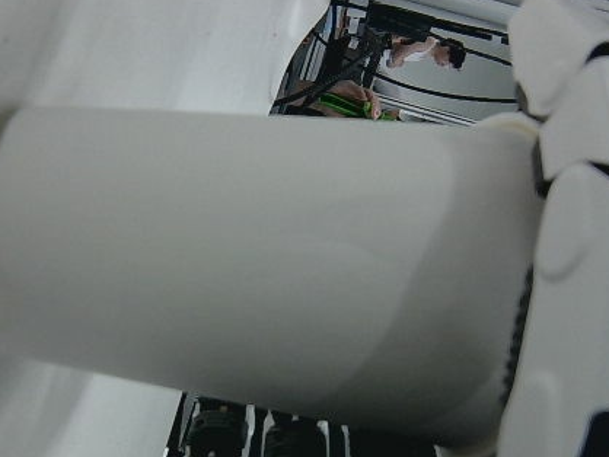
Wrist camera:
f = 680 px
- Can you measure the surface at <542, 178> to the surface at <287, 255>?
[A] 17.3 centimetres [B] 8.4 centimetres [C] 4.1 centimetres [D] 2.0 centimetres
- [C]
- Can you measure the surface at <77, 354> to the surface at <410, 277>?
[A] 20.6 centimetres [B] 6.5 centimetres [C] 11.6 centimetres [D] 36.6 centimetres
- [B]
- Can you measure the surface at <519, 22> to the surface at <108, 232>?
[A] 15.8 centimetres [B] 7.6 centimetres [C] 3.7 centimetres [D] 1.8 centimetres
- [B]
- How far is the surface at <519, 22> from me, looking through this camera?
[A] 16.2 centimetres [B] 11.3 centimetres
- [B]
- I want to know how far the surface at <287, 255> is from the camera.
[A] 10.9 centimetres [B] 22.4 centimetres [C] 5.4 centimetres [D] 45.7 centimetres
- [A]
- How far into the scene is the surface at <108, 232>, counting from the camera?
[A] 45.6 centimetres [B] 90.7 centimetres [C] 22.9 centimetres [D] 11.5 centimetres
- [D]
